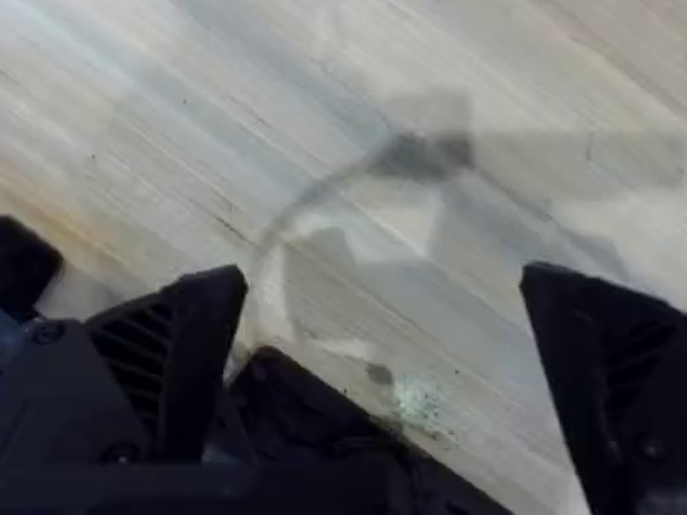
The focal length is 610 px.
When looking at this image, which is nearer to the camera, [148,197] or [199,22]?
[199,22]

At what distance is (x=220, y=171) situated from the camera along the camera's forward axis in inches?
13.90

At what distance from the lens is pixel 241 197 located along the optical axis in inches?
13.98

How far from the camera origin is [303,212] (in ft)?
1.158

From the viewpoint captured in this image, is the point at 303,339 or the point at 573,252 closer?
the point at 573,252

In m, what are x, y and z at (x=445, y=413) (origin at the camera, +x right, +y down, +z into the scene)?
(0.062, 0.095, 0.372)

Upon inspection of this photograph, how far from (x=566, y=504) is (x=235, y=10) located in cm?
35.0

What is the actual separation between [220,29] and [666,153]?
0.252 m

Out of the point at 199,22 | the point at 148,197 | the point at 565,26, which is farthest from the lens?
the point at 148,197

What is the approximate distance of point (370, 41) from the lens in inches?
12.89

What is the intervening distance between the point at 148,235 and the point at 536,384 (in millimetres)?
245

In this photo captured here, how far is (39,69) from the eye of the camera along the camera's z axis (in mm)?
351

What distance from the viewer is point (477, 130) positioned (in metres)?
0.332

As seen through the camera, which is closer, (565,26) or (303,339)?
(565,26)

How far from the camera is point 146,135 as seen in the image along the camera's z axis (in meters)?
0.353

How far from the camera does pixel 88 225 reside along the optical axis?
369 mm

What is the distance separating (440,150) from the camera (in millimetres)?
336

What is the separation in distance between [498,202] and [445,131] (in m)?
0.049

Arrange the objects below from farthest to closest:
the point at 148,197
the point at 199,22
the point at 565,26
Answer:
the point at 148,197, the point at 199,22, the point at 565,26

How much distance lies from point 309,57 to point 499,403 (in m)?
0.229

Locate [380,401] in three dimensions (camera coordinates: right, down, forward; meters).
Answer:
(0.023, 0.088, 0.375)

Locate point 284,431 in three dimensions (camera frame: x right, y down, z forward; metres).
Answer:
(-0.035, 0.104, 0.372)

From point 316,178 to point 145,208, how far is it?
0.335ft
